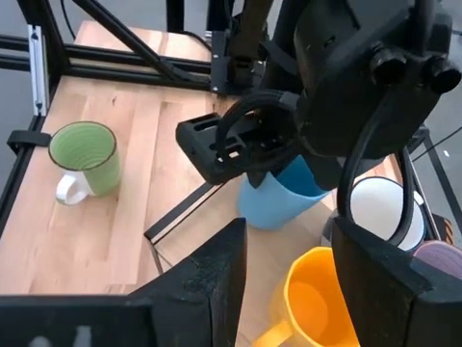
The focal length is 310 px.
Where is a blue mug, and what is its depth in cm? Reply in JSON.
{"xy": [288, 193], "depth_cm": 32.0}
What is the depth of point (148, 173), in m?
0.559
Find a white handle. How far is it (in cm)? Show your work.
Position in the image: (67, 197)
Edges: (57, 199), (77, 184)
Apparent span = √((77 - 57)² + (199 - 184)²) = 25 px
Physical span ≈ 3.4 cm
Distance from the camera = focal length · physical span / apparent span = 310 · 3.4 / 25 = 42.2 cm
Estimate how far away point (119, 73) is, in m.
0.649
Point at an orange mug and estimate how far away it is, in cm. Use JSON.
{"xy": [309, 314], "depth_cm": 34.7}
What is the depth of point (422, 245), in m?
0.310
